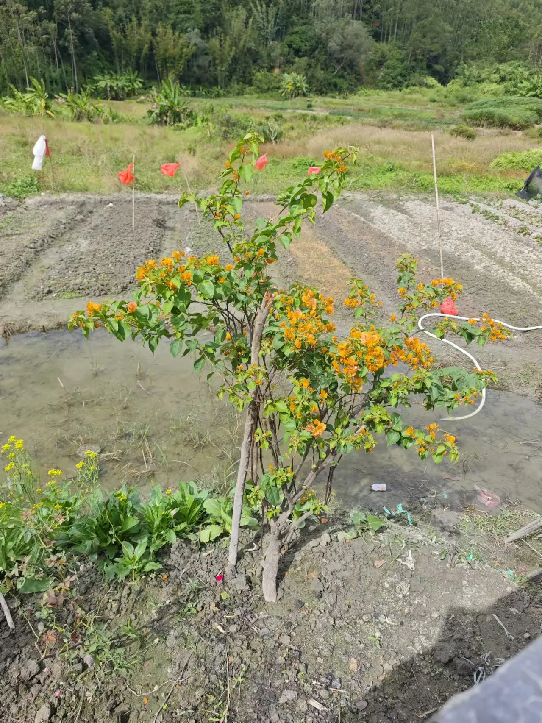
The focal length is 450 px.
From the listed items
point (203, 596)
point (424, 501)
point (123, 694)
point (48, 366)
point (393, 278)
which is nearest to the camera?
point (123, 694)

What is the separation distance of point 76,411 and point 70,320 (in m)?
2.73

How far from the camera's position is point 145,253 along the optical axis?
803cm

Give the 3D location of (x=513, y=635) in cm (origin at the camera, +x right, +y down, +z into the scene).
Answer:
(119, 135, 222)

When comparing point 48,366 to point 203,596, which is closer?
point 203,596

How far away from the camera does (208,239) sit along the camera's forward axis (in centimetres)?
899

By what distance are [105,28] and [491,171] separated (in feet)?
101

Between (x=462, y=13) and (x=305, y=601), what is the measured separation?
2696 inches

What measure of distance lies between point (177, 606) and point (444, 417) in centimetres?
324

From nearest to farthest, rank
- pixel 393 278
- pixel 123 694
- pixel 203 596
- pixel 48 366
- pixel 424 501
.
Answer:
pixel 123 694 → pixel 203 596 → pixel 424 501 → pixel 48 366 → pixel 393 278

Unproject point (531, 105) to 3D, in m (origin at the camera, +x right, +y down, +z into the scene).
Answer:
(14.79, -14.54, 25.64)

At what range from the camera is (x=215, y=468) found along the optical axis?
3619mm

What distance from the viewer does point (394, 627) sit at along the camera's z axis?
7.34 feet

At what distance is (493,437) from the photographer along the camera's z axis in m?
4.30

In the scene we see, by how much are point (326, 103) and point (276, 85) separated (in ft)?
24.2

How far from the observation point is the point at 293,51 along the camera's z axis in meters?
41.9

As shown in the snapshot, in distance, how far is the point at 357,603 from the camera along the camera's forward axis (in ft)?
7.72

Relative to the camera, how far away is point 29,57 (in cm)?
2564

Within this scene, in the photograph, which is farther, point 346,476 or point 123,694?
point 346,476

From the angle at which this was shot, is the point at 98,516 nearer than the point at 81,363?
Yes

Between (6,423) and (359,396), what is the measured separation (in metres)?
3.24

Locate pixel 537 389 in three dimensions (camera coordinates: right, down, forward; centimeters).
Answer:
(296, 31, 500)

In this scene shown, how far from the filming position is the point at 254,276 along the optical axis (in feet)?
7.12
